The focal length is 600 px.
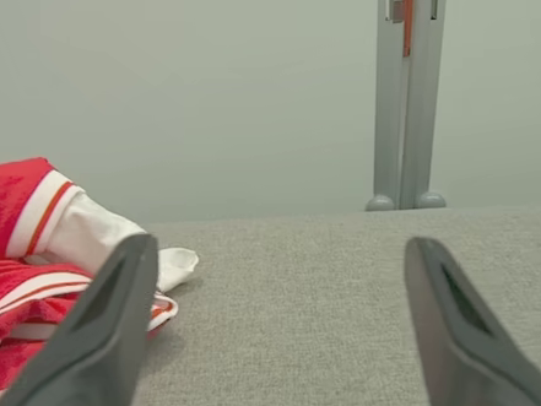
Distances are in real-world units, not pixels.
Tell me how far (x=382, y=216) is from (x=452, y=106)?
0.34 metres

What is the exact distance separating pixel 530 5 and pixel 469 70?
0.10 meters

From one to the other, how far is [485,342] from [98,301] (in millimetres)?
56

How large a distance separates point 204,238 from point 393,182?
0.42 metres

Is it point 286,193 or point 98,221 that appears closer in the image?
point 98,221

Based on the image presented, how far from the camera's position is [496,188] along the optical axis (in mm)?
814

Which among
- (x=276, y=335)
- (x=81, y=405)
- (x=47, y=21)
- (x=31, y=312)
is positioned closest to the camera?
(x=81, y=405)

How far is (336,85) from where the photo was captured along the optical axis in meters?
0.75

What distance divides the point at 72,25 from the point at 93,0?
39mm

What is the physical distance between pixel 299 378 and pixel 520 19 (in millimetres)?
591

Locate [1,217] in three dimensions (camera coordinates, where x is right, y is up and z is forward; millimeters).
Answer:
(-135, -7, 298)

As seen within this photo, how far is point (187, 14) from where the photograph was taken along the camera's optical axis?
705mm

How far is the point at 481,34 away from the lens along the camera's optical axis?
0.73 metres

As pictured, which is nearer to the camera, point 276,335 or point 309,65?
point 276,335

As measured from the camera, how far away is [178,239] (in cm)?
45.5

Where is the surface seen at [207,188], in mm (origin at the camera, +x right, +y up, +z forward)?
(-82, 20, 797)

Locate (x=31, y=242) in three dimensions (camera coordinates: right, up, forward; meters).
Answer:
(-0.122, -0.020, 0.303)

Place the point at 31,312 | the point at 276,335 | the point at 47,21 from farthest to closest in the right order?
the point at 47,21
the point at 276,335
the point at 31,312

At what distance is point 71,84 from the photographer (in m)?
0.73

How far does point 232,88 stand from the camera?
743 mm

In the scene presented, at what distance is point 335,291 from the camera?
0.37 metres

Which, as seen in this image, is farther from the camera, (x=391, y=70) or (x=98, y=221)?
(x=391, y=70)

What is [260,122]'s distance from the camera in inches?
30.01
